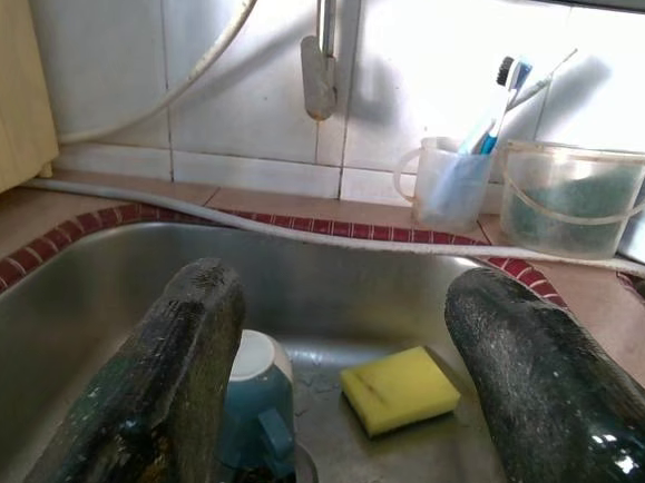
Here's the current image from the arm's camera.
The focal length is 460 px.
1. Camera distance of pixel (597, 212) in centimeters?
approximately 36.8 cm
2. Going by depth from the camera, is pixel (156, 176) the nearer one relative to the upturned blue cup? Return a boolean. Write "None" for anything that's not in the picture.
false
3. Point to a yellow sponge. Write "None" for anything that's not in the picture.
(400, 390)
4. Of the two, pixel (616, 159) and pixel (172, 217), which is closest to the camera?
pixel (616, 159)
